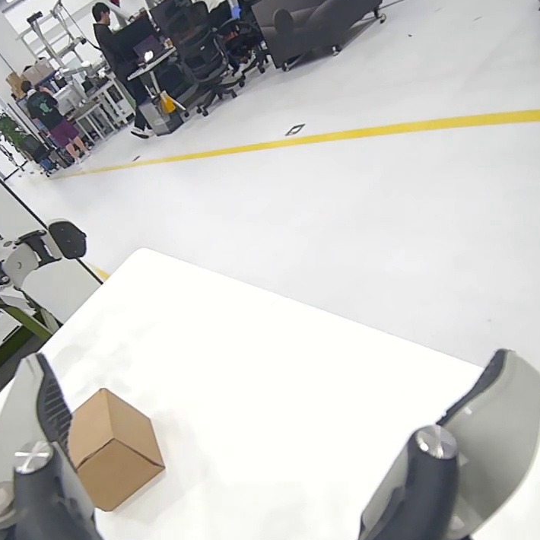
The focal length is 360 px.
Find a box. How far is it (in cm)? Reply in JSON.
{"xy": [115, 455], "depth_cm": 35.2}
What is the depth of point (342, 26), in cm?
287.6
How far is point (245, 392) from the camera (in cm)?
40.4
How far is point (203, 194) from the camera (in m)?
2.468
